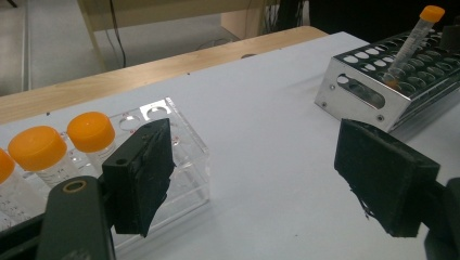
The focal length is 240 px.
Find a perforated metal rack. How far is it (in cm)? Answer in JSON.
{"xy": [355, 96], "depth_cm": 28.8}
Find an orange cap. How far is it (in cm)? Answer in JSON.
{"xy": [37, 147], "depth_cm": 11.0}
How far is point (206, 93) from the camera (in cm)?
34.8
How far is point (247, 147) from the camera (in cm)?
27.7
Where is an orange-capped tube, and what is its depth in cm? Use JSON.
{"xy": [21, 202], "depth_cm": 12.2}
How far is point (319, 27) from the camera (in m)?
1.36
